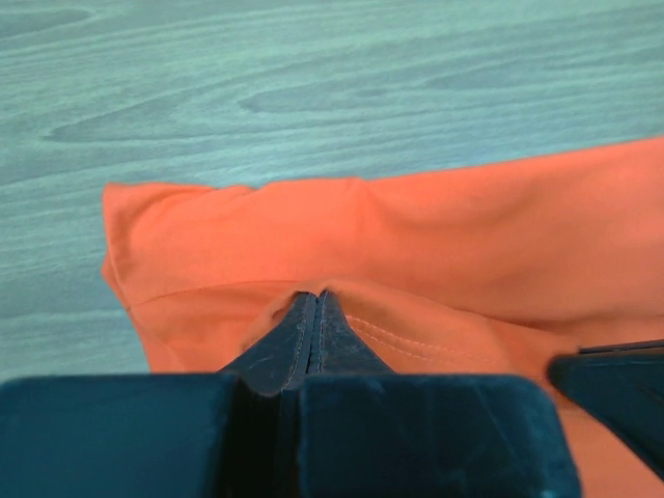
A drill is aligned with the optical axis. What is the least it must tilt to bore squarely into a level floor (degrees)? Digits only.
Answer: 2
